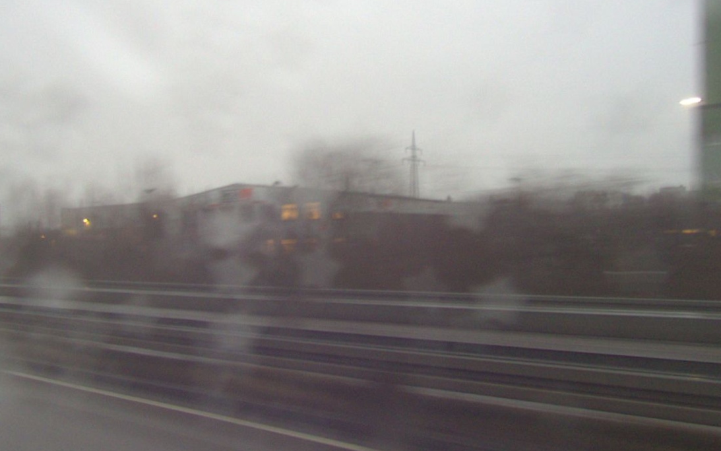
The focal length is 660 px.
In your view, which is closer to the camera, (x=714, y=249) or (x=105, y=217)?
(x=714, y=249)

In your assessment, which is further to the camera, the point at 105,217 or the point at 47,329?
the point at 105,217

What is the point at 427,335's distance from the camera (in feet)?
21.9

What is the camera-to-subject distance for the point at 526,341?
20.0 ft

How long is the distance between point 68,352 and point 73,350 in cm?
15

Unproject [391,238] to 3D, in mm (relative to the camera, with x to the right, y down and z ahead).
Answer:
(1217, 556, 27689)

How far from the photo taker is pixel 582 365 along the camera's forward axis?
5.97m

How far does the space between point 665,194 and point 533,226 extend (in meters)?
6.29

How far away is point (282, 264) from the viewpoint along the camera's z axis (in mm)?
25997

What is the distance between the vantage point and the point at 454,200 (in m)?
25.0

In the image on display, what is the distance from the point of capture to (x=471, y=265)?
21.3 m

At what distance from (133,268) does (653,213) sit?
23.8 meters

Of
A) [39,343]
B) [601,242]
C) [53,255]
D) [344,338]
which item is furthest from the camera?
[53,255]

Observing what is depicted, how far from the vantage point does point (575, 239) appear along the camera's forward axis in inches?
791

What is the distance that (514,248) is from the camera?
67.8 feet

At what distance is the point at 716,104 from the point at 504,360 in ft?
192

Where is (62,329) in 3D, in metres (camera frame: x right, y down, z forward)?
(-4.65, 1.57, 9.73)

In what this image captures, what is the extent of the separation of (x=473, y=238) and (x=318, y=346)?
1466cm

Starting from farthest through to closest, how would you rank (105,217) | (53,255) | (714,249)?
1. (53,255)
2. (105,217)
3. (714,249)

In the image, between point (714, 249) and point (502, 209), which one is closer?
point (714, 249)

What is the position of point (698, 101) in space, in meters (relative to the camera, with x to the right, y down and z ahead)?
(27.14, -9.70, 58.07)

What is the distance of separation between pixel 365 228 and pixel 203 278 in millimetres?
7837

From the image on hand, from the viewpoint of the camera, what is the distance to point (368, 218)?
26.8 m
